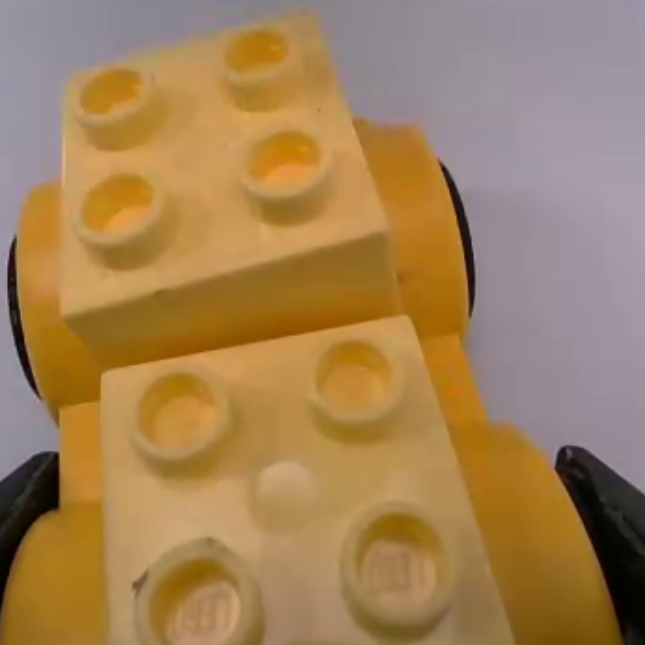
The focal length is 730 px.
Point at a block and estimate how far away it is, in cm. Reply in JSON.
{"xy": [289, 515], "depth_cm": 6.3}
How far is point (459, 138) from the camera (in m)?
0.141
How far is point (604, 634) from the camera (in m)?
0.065
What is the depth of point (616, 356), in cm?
11.2
